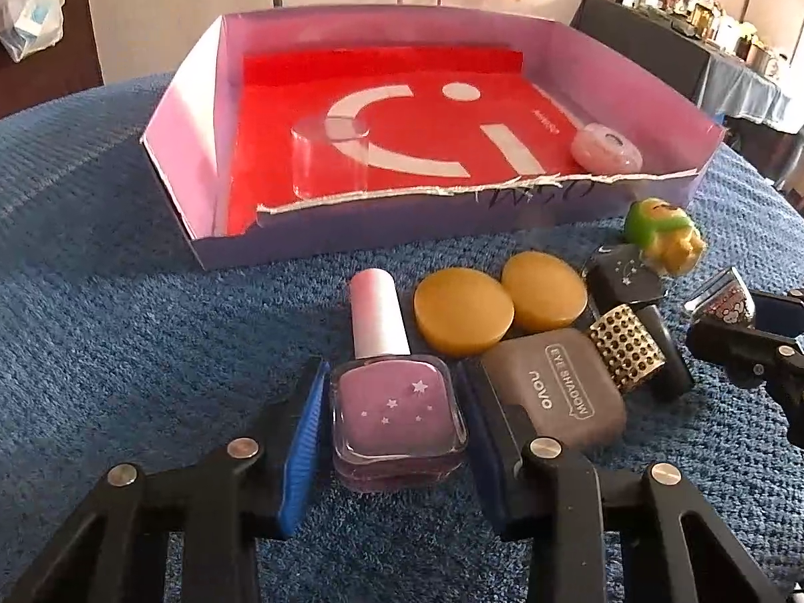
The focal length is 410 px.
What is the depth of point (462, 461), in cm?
9.8
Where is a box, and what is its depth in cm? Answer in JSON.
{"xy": [181, 137], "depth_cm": 16.1}
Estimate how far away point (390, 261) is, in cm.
18.2
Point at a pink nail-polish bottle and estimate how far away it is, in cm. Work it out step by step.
Position in the image: (394, 411)
Edge pixels: (331, 385), (449, 372)
Apparent size = sqrt((449 - 331)**2 + (385 - 372)**2) = 119 px
Physical size ~ 3.3 cm
Depth = focal length * physical size / apparent size = 410 * 3.3 / 119 = 11.4 cm
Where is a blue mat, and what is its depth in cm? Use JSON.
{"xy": [60, 339], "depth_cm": 13.5}
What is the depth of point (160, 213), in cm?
19.6
